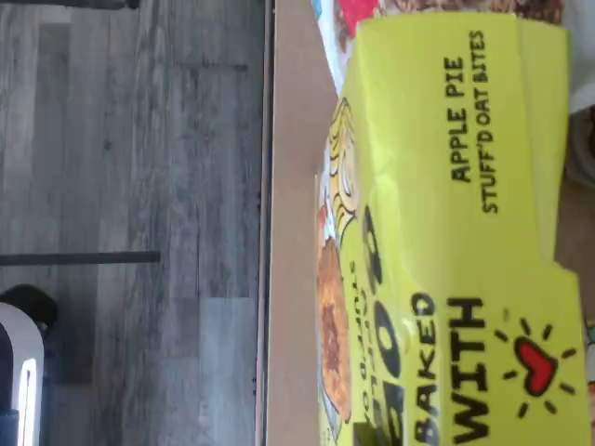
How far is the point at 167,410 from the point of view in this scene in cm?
93.1

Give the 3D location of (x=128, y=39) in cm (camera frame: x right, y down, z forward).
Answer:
(-31.7, -34.8, 101.2)

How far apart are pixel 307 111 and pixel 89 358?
0.79 meters

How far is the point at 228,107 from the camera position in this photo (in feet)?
3.32

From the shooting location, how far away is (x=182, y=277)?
37.91 inches

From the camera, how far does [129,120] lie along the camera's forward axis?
0.99 meters

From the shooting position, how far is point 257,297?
971 mm

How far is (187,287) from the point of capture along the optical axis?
961 mm

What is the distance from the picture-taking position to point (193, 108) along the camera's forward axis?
100.5 centimetres

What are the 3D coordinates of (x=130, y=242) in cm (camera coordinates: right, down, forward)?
(-30.0, 1.5, 96.3)

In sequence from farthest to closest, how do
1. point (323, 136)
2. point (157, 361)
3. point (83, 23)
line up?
point (83, 23)
point (157, 361)
point (323, 136)

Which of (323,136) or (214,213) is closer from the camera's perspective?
(323,136)

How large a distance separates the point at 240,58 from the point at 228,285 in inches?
16.33

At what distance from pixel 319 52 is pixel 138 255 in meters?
0.75

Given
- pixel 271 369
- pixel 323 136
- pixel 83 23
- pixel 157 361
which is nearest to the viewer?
pixel 271 369

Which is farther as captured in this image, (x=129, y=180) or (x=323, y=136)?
(x=129, y=180)

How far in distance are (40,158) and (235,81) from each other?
14.31 inches

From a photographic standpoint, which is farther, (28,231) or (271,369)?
(28,231)

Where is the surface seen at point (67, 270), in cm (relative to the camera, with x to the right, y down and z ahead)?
(-40.0, 6.3, 94.8)

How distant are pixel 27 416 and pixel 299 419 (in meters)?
0.49

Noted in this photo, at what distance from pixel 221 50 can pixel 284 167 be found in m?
0.82

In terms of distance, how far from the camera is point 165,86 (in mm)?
1006

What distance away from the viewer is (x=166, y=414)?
93.0 cm
